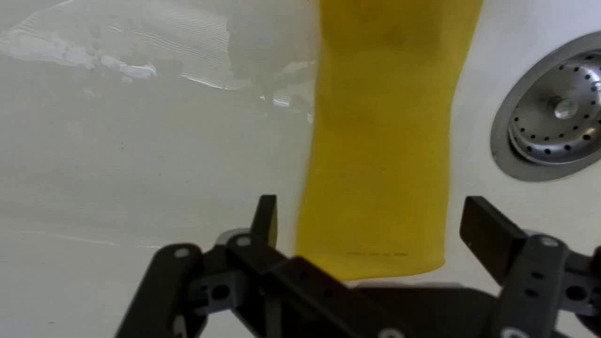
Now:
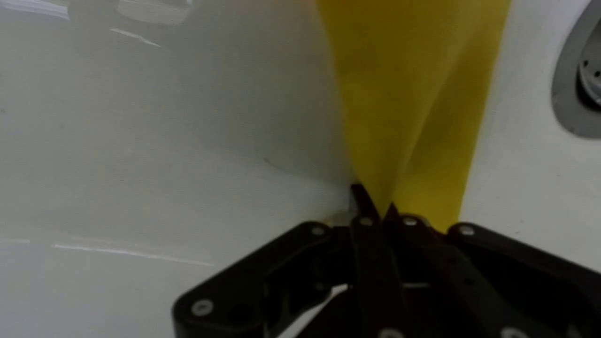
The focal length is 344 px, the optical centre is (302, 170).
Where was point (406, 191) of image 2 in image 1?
[391, 220]
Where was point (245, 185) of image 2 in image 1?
[286, 216]
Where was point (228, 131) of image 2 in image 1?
[276, 184]
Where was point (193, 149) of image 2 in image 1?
[255, 194]
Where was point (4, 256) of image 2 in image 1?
[142, 258]
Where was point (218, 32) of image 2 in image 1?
[272, 132]
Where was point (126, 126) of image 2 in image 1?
[218, 183]
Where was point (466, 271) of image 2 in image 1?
on the gripper
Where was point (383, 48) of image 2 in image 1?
[367, 137]
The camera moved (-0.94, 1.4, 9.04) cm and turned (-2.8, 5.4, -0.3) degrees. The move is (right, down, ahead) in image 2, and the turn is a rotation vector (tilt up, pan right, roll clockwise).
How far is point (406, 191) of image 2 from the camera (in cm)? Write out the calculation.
Same point in image 1: (391, 220)
Lens distortion: small
Corrected for the turn = (391, 220) rotated by (2.8, -5.4, 0.3) degrees = (357, 202)
Shift in x = 357 − 406 = -49 px
Pixels from centre = 357 − 302 = 55 px
Depth = (focal length × move right − pixels from centre × move ahead) ÷ shift = (344 × (-0.94) − 55 × 9.04) ÷ (-49) = (-323.36 − 497.2) ÷ (-49) = -820.56 ÷ (-49) = 16.7 cm
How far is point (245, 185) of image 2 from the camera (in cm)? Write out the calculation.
Same point in image 1: (286, 216)
Lens distortion: small
Corrected for the turn = (286, 216) rotated by (2.8, -5.4, 0.3) degrees = (253, 199)
Shift in y = 199 − 185 = 14 px
Pixels from centre = 199 − 170 = 29 px
Depth = (focal length × move down − pixels from centre × move ahead) ÷ shift = (344 × 1.4 − 29 × 9.04) ÷ 14 = (481.6 − 262.16) ÷ 14 = 219.44 ÷ 14 = 15.7 cm
